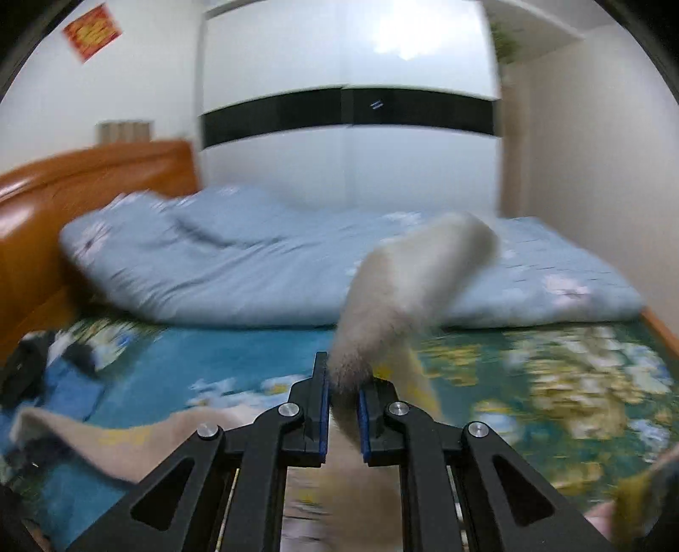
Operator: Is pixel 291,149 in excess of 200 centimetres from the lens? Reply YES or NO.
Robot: NO
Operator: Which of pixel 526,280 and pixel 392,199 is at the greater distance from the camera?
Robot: pixel 392,199
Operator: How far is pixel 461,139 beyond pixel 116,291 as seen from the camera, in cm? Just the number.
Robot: 81
